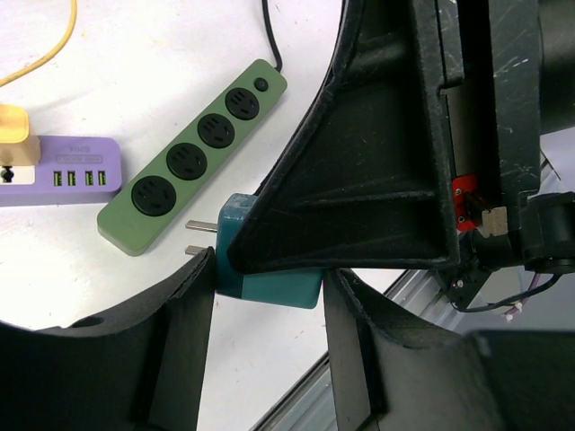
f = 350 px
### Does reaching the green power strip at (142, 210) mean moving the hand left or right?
Left!

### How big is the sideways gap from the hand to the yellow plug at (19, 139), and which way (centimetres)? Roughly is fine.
17 cm to the left.

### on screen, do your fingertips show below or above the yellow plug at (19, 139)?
In the image, the fingertips are below the yellow plug at (19, 139).

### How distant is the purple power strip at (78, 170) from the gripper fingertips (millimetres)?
Something like 217 mm.

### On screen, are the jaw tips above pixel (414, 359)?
Yes.

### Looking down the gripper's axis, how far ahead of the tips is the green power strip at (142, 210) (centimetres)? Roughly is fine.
11 cm along the approach axis.

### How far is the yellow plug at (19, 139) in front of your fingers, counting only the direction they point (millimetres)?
Roughly 105 mm.

